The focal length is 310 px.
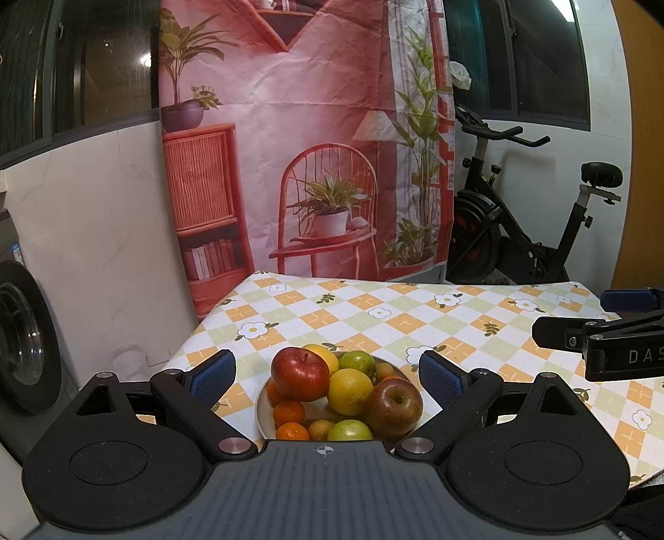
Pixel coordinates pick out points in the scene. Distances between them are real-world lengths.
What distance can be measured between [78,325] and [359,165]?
4.217ft

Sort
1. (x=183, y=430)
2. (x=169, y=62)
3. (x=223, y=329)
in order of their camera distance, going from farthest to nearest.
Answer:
(x=169, y=62)
(x=223, y=329)
(x=183, y=430)

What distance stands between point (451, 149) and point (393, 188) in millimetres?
429

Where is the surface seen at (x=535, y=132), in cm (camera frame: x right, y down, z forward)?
(110.5, -78.2, 121.4)

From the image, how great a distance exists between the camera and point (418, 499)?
0.144ft

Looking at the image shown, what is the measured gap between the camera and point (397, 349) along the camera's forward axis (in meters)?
0.48

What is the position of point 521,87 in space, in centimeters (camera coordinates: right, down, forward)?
(114.1, -112.3, 127.1)

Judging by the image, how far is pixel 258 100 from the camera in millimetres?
810

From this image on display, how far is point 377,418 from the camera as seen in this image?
0.29m

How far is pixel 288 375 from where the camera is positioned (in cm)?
32.5

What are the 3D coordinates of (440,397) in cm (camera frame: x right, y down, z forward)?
(4.5, 4.6, 11.0)

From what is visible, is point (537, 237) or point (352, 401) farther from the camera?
point (537, 237)

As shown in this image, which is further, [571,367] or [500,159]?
[500,159]

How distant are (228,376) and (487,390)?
10.5 centimetres

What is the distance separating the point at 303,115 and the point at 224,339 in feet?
2.47

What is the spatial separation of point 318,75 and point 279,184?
1.324 ft

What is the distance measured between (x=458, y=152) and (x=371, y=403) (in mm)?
1520

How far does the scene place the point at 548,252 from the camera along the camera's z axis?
112.5cm

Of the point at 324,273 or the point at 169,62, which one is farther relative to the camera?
the point at 324,273

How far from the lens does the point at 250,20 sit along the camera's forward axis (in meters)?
0.69

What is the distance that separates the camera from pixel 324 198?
3.462 feet

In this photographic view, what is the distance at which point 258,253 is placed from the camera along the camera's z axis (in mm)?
989

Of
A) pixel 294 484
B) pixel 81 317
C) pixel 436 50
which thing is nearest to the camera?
pixel 294 484
